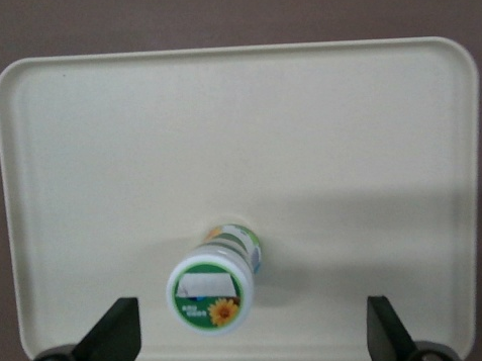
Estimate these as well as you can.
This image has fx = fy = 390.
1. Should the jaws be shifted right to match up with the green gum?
no
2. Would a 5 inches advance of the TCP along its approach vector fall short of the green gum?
no
